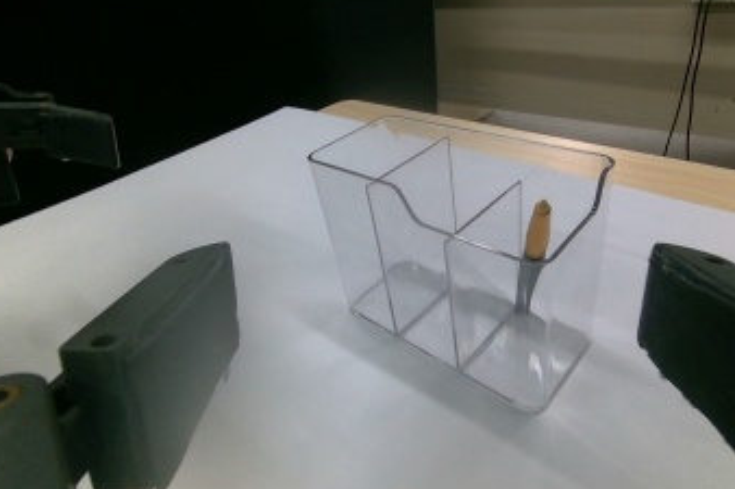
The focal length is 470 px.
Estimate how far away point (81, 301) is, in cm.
33.0
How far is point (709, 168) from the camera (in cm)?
39.4
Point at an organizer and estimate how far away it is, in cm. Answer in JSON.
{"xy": [429, 198], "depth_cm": 24.5}
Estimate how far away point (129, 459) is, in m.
0.06
